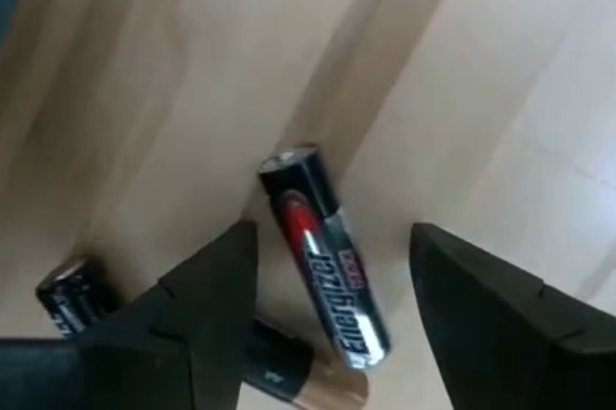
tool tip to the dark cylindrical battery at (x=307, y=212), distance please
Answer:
Roughly 0.5 inches.
